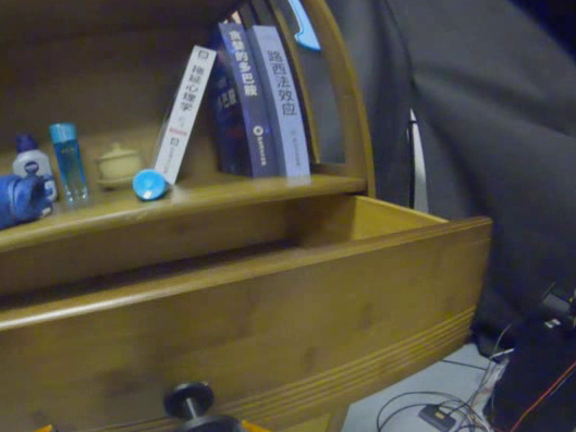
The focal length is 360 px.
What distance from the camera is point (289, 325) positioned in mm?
184

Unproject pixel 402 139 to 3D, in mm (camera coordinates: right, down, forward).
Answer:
(370, -280, 1047)

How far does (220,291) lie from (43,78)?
23.48 inches

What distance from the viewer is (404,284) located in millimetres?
228

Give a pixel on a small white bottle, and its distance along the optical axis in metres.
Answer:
(29, 160), 0.441 metres

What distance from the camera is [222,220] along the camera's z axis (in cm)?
50.1

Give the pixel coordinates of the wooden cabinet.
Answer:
(96,2)

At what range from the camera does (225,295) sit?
0.518 feet

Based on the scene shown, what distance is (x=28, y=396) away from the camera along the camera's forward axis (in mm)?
113

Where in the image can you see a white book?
(185, 114)

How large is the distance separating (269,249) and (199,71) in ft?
1.024

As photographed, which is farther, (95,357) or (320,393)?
(320,393)

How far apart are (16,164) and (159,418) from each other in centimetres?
49.3

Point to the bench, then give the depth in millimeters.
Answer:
[115, 214], 276 millimeters

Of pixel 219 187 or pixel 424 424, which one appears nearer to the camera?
pixel 219 187

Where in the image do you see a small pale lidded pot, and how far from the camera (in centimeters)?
(119, 162), 48.6 centimeters

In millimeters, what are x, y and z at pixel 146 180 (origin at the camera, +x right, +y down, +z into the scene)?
(-129, -42, 319)

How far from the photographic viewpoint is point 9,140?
468 millimetres

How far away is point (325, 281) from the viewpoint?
188mm

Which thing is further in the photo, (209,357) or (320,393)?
(320,393)

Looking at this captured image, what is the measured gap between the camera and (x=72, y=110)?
1.715 feet

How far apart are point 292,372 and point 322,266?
7.8 cm
